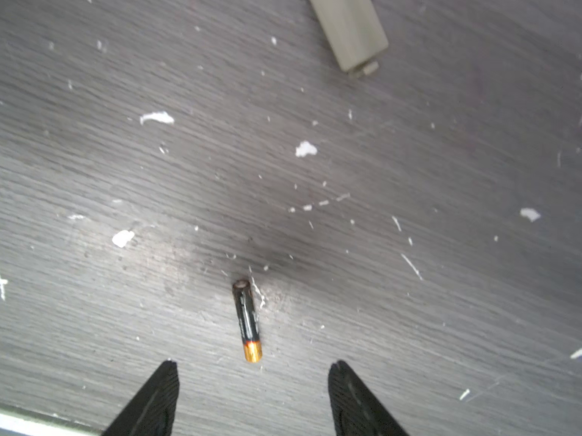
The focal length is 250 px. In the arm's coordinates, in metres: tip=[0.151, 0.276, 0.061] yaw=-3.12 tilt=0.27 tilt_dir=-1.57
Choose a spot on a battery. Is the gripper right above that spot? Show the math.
Battery: pixel (247, 321)
Spot straight below the gripper: (252, 304)
Offset right in the picture ≈ -0.003 m
Offset up in the picture ≈ -0.008 m
Picture right, in the arm's axes = (cos(yaw), sin(yaw)) = (cos(-3.12), sin(-3.12)) = (-1.000, -0.022)
Picture up, in the arm's axes = (-sin(yaw), cos(yaw)) = (0.022, -1.000)
Move = offset right * picture right + offset up * picture up = -0.003 * (-1.000, -0.022) + (-0.008) * (0.022, -1.000) = (0.003, 0.008) m
Goal = tip + move = (0.151, 0.276) + (0.003, 0.008) = (0.154, 0.284) m
Length of the move = sqrt(0.003^2 + 0.008^2) = 0.009 m
Lined up (within 0.02 m)? 0.009 < 0.02, so yes
